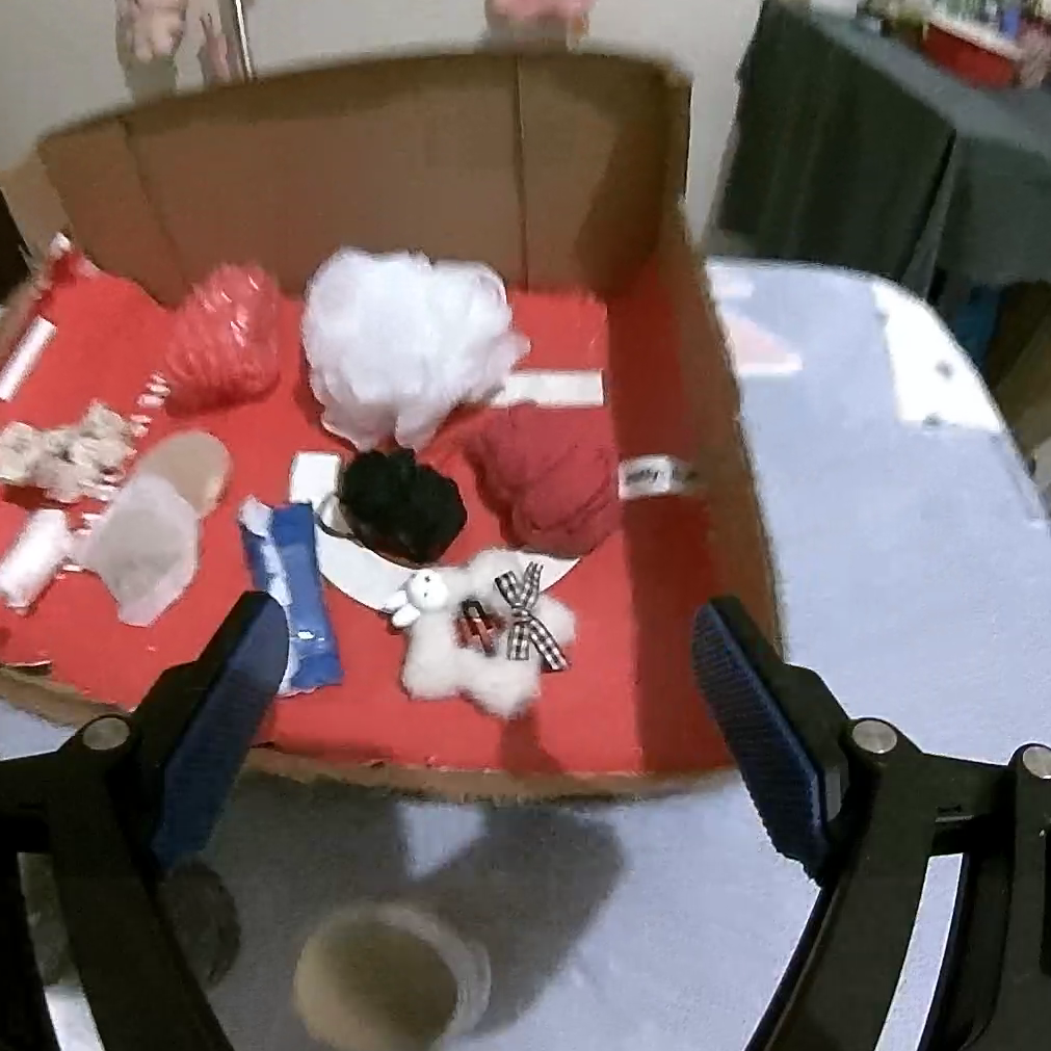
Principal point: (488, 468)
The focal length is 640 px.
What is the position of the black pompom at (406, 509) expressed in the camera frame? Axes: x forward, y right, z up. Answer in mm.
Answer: (229, -28, -27)
